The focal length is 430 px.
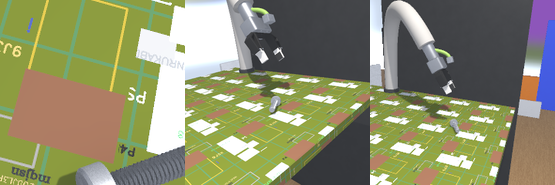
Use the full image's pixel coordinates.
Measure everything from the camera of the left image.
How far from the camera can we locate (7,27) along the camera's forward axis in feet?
0.869

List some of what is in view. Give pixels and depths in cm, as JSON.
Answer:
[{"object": "bolt", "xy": [136, 177], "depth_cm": 22.9}]

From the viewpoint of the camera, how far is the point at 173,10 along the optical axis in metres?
0.298

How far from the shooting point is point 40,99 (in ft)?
0.835

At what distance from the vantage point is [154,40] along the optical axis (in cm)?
28.6
